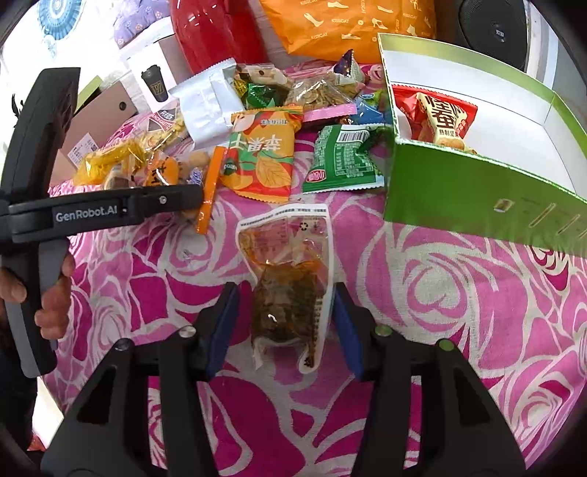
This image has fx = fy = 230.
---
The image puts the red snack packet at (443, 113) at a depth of 10.7 cm.
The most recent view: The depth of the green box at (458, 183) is 8.3 cm.
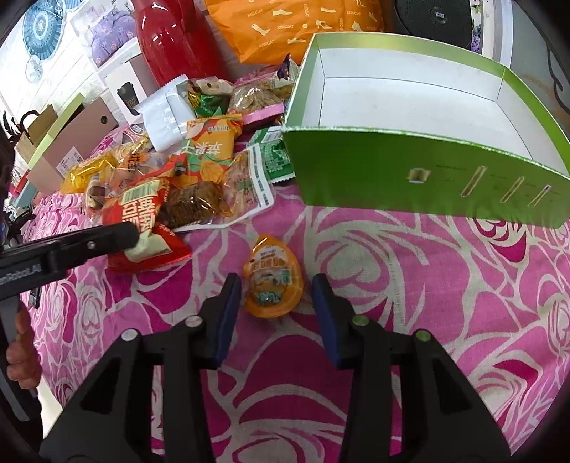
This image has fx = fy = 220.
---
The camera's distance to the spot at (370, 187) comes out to 11.9 cm.
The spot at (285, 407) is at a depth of 8.3 cm.
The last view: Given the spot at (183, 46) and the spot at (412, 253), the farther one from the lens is the spot at (183, 46).
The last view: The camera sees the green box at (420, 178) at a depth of 9.8 cm.
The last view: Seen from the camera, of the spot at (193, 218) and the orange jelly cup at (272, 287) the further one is the spot at (193, 218).
